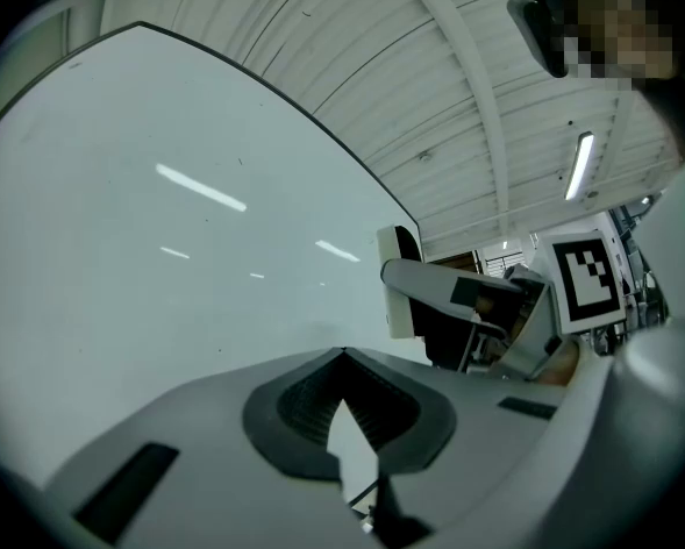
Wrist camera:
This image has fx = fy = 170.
Q1. For this image, determine the depth of point [470, 192]. A rough figure will do.
A1. Approx. 201 centimetres

Q2. Tell me the distance between point [447, 144] and point [320, 294]. A rough figure will do.
A2. Approx. 218 centimetres

Q3. For the log: distance between point [218, 350] and point [380, 344]? A rough figure will do.
A3. Approx. 35 centimetres

Q4. Report the point-to-point distance between point [435, 254] and point [470, 192]. A rough figure will do.
A4. Approx. 175 centimetres

Q5. i need the depth for point [447, 144]
A rough figure will do.
A5. Approx. 145 centimetres

Q6. which is nearer, point [380, 344] or point [435, 254]
A6. Point [380, 344]

Q7. what depth is point [293, 255] at
A rough figure will do.
A7. Approx. 27 centimetres

Q8. closest to cam between point [320, 294] and point [218, 350]?
A8. Point [218, 350]

